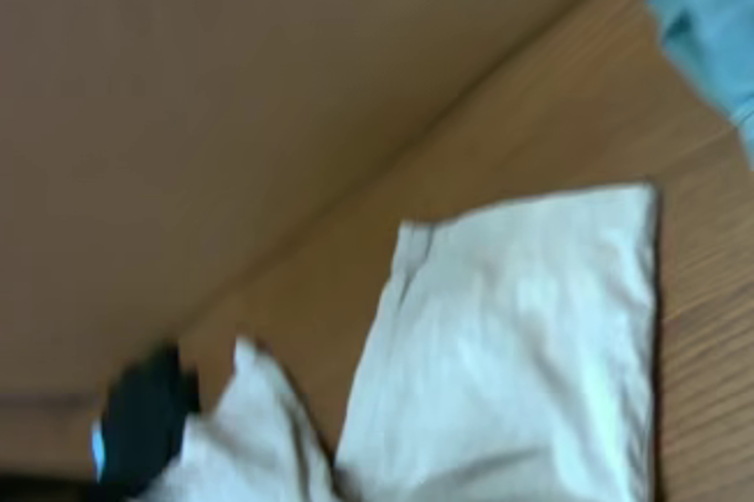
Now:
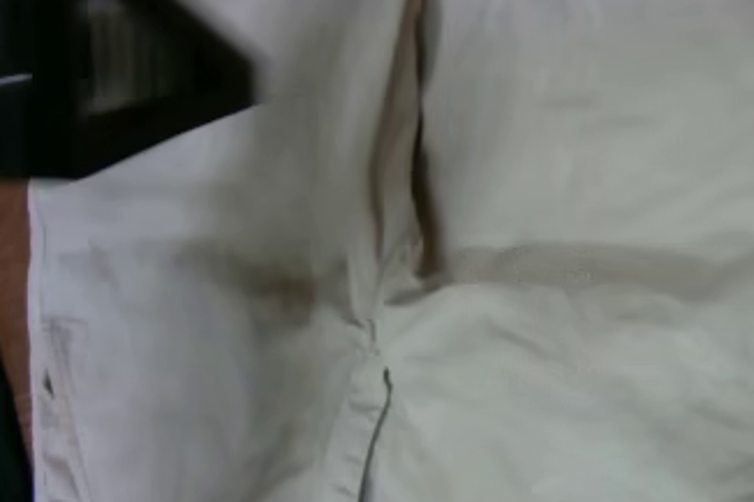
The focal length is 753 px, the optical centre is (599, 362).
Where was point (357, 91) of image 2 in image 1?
[452, 483]
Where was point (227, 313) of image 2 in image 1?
out of view
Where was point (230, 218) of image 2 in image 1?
out of view
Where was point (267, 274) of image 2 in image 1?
out of view
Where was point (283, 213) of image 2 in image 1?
out of view
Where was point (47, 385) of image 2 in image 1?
out of view
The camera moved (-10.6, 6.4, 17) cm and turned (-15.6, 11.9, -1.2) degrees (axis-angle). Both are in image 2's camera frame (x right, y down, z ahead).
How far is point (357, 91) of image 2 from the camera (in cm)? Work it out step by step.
Same point in image 1: (452, 483)
Lens distortion: small
With the camera's turn undone = (452, 483) rotated by (15.6, -11.9, 1.2) degrees = (280, 272)
Shift in y = 272 - 91 = 181 px
Pixels from centre = 272 - 362 = -90 px
Depth = (focal length · move down - pixels from centre · move ahead) / shift = (753 · 6.4 - (-90) · 17) / 181 = (4819.2 - (-1530)) / 181 = 6349.2 / 181 = 35.1 cm
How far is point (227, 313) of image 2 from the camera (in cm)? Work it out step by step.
Same point in image 1: out of view, so can't triangulate
Depth by eye ≈ 39.8 cm
